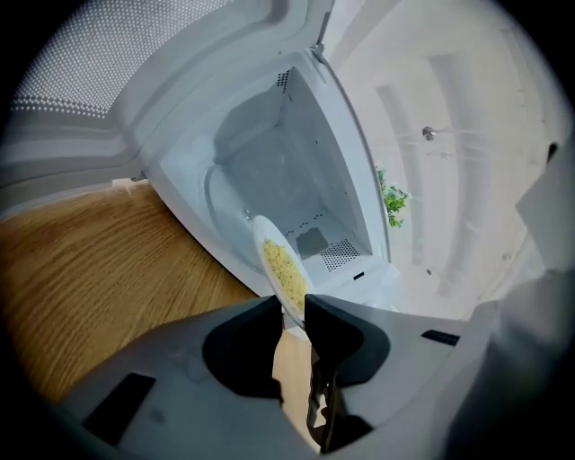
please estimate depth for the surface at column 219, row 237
6.2 inches
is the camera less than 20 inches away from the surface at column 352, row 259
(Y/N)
Y
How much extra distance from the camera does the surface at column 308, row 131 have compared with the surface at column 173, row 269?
3.5 inches
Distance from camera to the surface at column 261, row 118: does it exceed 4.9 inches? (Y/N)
Y
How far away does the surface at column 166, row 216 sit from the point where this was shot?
5.5 inches
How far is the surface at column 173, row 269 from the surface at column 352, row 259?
10.2 inches
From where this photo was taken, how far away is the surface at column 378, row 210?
6.4 inches
